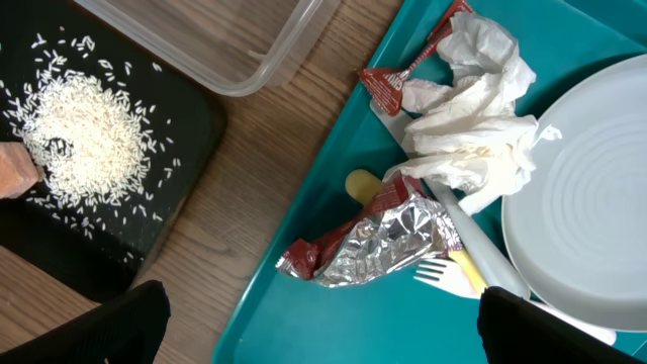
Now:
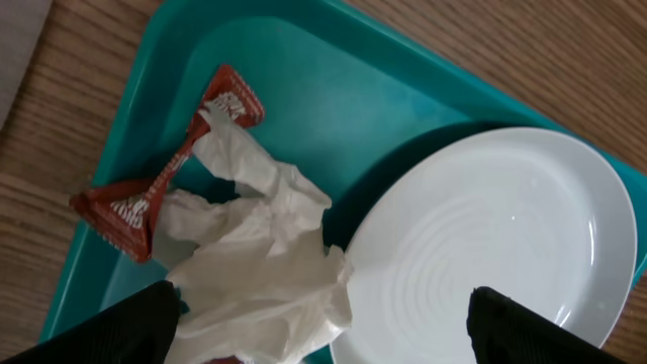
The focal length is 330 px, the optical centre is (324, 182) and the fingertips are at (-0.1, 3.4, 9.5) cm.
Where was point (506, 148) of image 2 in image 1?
out of view
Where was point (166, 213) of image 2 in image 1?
[406, 91]
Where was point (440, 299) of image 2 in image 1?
[595, 204]
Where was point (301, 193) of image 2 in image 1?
[523, 63]
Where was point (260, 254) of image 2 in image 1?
[480, 108]
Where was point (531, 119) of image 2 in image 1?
out of view
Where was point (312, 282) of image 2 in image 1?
[518, 124]
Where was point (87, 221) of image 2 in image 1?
[364, 84]
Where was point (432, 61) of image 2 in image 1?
out of view
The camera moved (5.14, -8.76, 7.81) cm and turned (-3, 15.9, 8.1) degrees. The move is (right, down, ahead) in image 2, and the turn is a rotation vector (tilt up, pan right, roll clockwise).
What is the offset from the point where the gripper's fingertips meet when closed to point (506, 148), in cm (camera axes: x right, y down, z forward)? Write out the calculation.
Match in image 1: out of view, so can't triangulate
Depth ≈ 17.0 cm
Right of the camera = (x − centre x) × depth / focal length = (506 − 324) × 17.0 / 330 = 9.4 cm
Down from the camera = (y − centre y) × depth / focal length = (148 − 182) × 17.0 / 330 = -1.8 cm
Offset = (right, down, depth) − fingertips = (9.4, -1.8, 17.0) − (-0.1, 3.4, 9.5) = (9.5, -5.2, 7.5) cm
Between the fingers? no
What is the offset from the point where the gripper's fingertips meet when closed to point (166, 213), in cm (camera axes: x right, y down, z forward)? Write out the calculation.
Match in image 1: (406, 91)
Lens distortion: small
With the camera's turn undone = (406, 91) rotated by (3, -15.9, -8.1) degrees = (299, 70)
Shift in y = 70 − 213 = -143 px
Pixels from centre = 70 − 182 = -112 px
Depth = (focal length × move down − pixels from centre × move ahead) / shift = (330 × (-8.76) − (-112) × 7.81) / (-143) = (-2890.8 − (-874.72)) / (-143) = -2016.08 / (-143) = 14.1 cm
Right of the camera = (x − centre x) × depth / focal length = (166 − 324) × 14.1 / 330 = -6.8 cm
Down from the camera = (y − centre y) × depth / focal length = (213 − 182) × 14.1 / 330 = 1.3 cm
Offset = (right, down, depth) − fingertips = (-6.8, 1.3, 14.1) − (-0.1, 3.4, 9.5) = (-6.7, -2.1, 4.6) cm
Between the fingers? no
